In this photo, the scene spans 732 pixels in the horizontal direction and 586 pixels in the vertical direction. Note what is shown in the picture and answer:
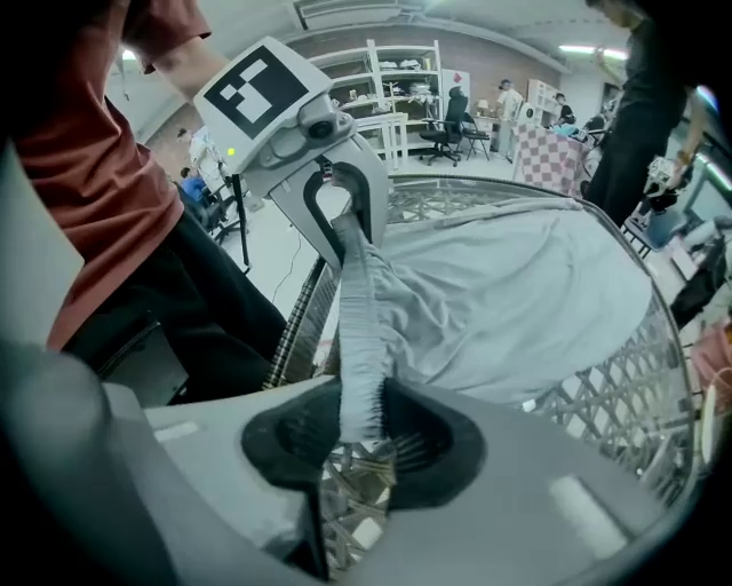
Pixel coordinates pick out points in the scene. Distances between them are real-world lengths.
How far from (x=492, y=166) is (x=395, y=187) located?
3.144m

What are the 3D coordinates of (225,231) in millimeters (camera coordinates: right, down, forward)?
(-1768, -754, 1705)

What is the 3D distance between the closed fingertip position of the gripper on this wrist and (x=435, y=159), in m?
3.295

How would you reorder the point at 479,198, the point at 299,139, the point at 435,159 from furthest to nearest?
the point at 435,159
the point at 479,198
the point at 299,139

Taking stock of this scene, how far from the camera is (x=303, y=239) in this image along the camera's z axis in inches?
58.47

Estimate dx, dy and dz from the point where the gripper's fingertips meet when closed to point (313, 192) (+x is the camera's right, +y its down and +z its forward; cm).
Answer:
(-4.4, -14.6, 3.6)

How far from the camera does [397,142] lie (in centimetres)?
252.1

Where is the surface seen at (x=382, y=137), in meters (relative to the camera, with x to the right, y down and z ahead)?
(0.237, -2.606, 2.313)

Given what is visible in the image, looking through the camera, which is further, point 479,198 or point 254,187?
point 479,198

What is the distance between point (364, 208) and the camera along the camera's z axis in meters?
0.150

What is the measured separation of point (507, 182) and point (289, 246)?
62.33 inches

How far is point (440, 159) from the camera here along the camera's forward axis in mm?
2271

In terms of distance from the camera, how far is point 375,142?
102.64 inches

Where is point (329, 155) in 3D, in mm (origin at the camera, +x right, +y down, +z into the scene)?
(-30, -108, 113)

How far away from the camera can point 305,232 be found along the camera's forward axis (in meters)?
0.144

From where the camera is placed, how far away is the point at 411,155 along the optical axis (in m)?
2.519

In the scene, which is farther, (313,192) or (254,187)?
(313,192)

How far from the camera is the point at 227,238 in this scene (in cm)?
184.4

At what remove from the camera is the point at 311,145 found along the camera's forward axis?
0.102m

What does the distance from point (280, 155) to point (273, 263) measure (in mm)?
1492

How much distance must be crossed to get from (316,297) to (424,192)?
27.6cm

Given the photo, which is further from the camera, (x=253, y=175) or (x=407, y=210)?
(x=407, y=210)

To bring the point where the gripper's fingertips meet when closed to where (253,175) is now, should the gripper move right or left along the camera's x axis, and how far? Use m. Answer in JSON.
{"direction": "left", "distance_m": 0.087}

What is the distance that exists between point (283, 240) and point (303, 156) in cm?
168.4

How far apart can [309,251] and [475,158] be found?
3208mm

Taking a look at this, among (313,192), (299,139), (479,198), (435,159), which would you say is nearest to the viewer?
(299,139)
